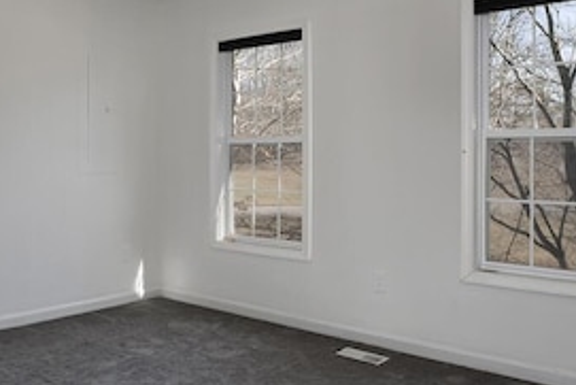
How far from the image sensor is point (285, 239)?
502cm

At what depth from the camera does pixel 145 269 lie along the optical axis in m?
5.55

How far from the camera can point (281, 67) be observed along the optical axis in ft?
16.3

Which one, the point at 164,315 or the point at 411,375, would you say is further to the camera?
the point at 164,315

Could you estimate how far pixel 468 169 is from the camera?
13.5 feet

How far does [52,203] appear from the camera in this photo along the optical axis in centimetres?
481

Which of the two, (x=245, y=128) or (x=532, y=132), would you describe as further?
(x=245, y=128)

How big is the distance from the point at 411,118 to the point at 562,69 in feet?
2.72

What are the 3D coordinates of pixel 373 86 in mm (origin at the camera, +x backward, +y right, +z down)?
(-4406, 507, -667)

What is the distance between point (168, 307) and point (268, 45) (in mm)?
2101

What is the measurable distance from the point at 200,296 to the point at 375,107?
2048 mm

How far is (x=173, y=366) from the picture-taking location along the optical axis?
3.92 m

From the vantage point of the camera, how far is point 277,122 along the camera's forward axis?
5.02 m

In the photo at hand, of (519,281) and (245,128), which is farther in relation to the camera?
(245,128)

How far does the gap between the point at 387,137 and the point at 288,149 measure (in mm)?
856

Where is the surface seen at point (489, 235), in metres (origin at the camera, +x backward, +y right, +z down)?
(-4.18, 1.11, 0.23)

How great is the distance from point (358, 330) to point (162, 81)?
8.17ft

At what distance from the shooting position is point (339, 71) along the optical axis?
455 centimetres

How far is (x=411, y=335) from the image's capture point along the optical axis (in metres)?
4.34

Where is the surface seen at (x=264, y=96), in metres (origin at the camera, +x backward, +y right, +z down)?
(-5.09, -0.19, -0.71)

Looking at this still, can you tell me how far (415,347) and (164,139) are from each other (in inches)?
99.1
